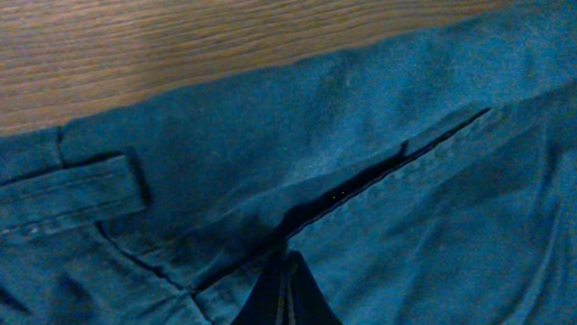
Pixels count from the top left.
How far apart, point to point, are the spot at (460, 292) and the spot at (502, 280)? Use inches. Around 1in, point to point.
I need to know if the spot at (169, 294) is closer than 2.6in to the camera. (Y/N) N
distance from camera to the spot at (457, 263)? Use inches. Looks like 6in.
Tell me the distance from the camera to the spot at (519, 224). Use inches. 7in from the camera.
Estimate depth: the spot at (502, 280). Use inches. Around 7in.
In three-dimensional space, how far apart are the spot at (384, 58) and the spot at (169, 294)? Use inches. Looks like 6in.
